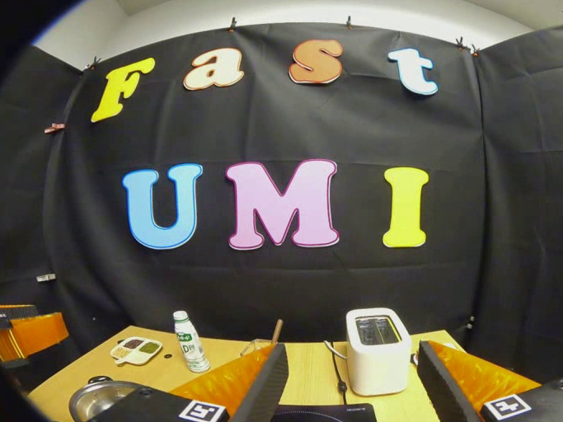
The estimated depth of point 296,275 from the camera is 912 millimetres.
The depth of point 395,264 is 873 millimetres.
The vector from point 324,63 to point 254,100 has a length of 336 millimetres.
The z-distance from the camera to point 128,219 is 927 millimetres.
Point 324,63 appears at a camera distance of 917 millimetres.
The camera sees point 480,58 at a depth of 845 millimetres.
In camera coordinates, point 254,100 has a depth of 934 millimetres.
